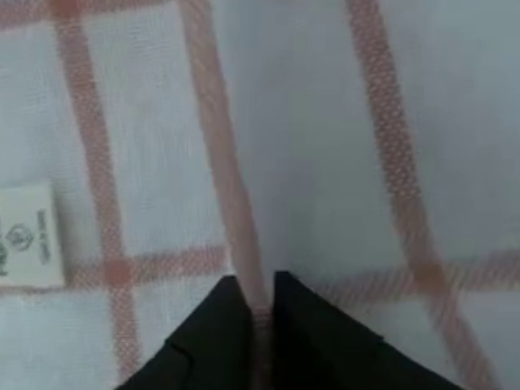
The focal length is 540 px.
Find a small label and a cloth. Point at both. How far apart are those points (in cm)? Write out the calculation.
Small label: at (10, 215), depth ≈ 13.1 cm
Cloth: at (284, 79), depth ≈ 12.0 cm
Difference in the image plane ≈ 7.2 cm
Depth difference = 13.1 − 12.0 = 1.1 cm
Distance = √(difference in the image plane² + depth difference²) = √(7.2² + 1.1²) = 7.3 cm
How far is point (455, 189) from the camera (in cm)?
11.5
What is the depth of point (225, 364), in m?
0.069
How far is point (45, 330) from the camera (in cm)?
13.0
